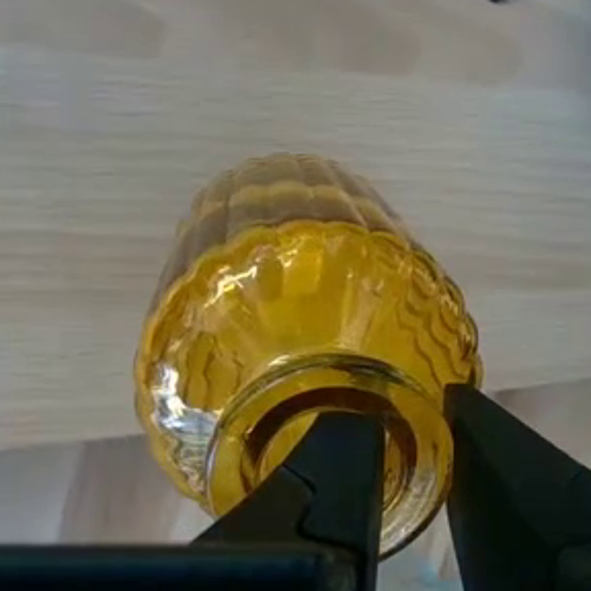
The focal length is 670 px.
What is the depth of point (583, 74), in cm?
28.6
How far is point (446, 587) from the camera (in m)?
0.28
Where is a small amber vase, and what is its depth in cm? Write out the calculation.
Position in the image: (306, 323)
Endpoints: (152, 300), (442, 389)
Span in the image = √((442 − 152)² + (389 − 300)²) = 303 px
Physical span ≈ 5.0 cm
Distance from the camera = focal length × physical span ÷ span in the image = 670 × 5.0 ÷ 303 = 11.1 cm
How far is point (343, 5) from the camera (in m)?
0.24
